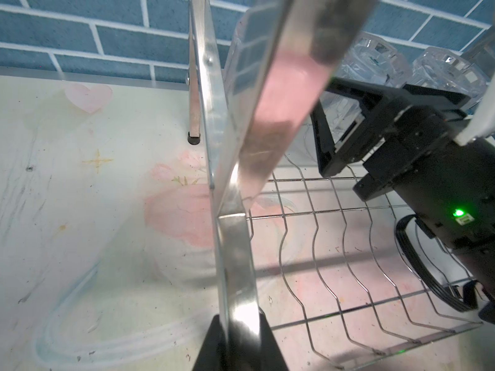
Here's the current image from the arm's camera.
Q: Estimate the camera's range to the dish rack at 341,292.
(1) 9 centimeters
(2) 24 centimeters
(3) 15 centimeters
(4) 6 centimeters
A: 2
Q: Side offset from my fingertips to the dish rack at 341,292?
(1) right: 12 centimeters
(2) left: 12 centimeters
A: 1
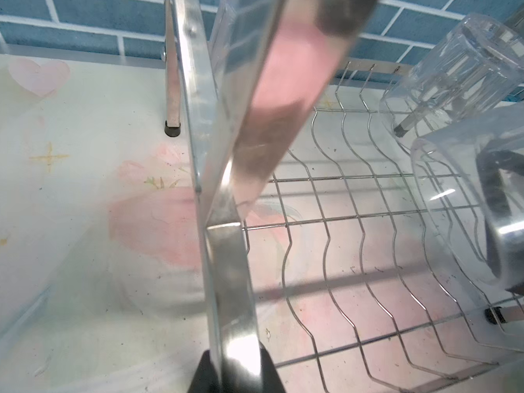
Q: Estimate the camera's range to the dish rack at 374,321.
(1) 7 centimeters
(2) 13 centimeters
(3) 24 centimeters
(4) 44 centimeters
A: 3
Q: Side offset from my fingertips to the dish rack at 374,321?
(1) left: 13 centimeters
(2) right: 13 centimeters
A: 2
